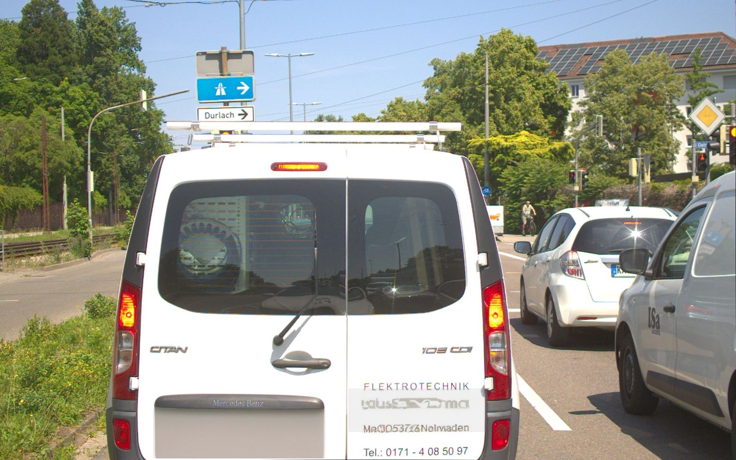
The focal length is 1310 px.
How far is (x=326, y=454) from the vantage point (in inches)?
207

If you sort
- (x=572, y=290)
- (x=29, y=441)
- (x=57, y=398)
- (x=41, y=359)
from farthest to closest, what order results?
(x=572, y=290)
(x=41, y=359)
(x=57, y=398)
(x=29, y=441)

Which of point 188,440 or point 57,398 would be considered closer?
point 188,440

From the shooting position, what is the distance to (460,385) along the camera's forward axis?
17.4 ft

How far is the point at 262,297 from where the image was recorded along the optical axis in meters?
6.08

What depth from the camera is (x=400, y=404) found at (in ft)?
17.2

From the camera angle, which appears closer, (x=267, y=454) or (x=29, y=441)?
(x=267, y=454)

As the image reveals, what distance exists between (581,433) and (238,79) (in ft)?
62.5

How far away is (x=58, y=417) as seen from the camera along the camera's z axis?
8.01 m

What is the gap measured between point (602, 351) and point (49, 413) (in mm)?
7382

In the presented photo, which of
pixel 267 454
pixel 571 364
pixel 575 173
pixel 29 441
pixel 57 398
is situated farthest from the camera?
pixel 575 173

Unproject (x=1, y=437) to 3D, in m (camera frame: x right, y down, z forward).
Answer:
(-2.06, 1.19, 7.43)

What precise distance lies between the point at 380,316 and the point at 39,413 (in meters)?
3.53

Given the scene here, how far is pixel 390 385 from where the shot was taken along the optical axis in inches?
206

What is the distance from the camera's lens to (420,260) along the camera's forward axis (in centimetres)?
585

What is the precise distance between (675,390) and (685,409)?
0.20m

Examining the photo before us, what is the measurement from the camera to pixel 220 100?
88.9 feet

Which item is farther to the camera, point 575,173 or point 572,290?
point 575,173

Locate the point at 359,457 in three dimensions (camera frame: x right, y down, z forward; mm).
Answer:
(-24, 918, 5232)

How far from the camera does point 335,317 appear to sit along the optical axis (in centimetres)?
521

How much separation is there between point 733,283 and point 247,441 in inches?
132

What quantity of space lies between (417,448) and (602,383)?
6.53 m

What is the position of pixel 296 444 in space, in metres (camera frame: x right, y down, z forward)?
(-0.27, 0.86, 5.18)
